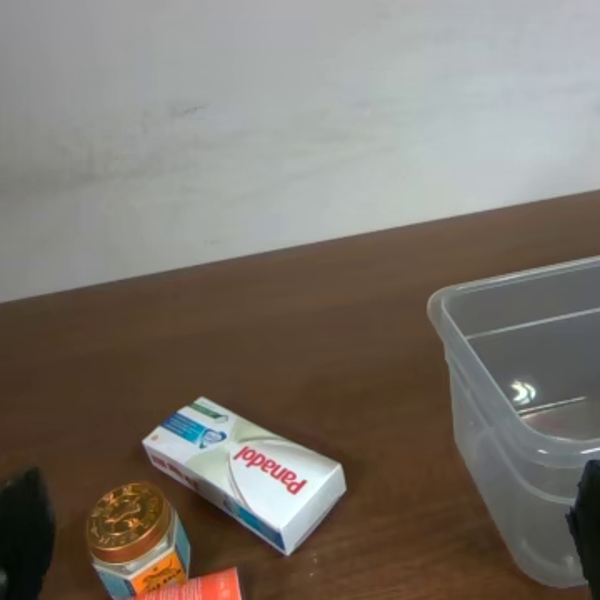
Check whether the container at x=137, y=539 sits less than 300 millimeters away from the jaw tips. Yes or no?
yes
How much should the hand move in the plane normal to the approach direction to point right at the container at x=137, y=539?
left by 80 millimeters / down by 128 millimeters
